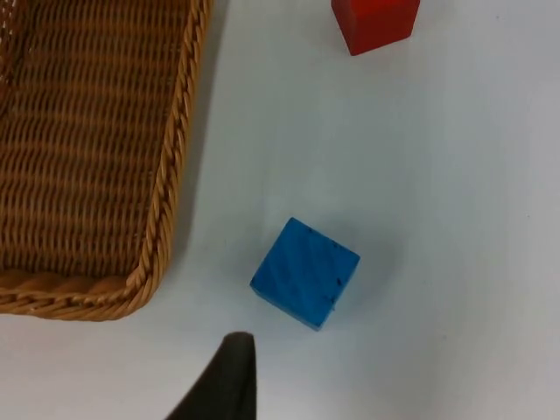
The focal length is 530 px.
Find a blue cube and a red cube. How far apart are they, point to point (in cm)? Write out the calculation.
Blue cube: pixel (305, 274), depth ≈ 31.9 cm
Red cube: pixel (375, 23), depth ≈ 37.6 cm
Difference in the image plane ≈ 17.9 cm
Depth difference = 37.6 - 31.9 = 5.7 cm
Total distance = √(difference in the image plane² + depth difference²) = √(17.9² + 5.7²) = 18.8 cm
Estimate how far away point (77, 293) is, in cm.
30.9
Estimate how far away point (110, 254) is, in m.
0.366
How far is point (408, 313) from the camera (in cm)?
35.6
